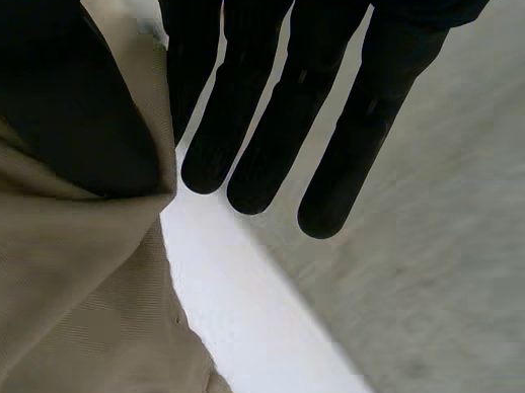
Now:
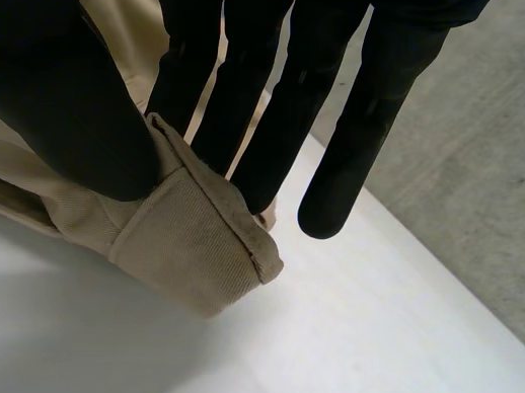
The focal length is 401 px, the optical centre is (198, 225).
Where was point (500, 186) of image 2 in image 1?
[383, 276]
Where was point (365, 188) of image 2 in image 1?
[271, 266]
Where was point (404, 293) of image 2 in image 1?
[248, 383]
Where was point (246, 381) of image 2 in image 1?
out of view
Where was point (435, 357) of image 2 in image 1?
out of view
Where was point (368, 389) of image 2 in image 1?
out of view
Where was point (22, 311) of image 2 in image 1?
out of view
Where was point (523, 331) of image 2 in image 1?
out of view
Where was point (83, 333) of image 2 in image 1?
out of view
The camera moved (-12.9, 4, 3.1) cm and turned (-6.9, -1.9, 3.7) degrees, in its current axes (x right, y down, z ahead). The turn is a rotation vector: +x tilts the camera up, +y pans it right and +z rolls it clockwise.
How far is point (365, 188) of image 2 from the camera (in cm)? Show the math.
In image 1: (271, 266)
Lens distortion: small
Without the rotation = (271, 266) rotated by (6.9, 1.9, -3.7) degrees = (285, 212)
Parallax in x = 285 - 365 = -80 px
Pixels from centre = 285 - 198 = 87 px
Depth = (focal length · move right - pixels from centre · move ahead) / parallax = (401 · (-12.9) - 87 · 3.1) / (-80) = (-5172.9 - 269.7) / (-80) = -5442.6 / (-80) = 68.0 cm
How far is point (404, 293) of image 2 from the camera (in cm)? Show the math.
In image 1: (248, 383)
Lens distortion: small
Without the rotation = (248, 383) rotated by (6.9, 1.9, -3.7) degrees = (268, 326)
Parallax in x = 268 - 404 = -136 px
Pixels from centre = 268 - 198 = 70 px
Depth = (focal length · move right - pixels from centre · move ahead) / parallax = (401 · (-12.9) - 70 · 3.1) / (-136) = (-5172.9 - 217) / (-136) = -5389.9 / (-136) = 39.6 cm
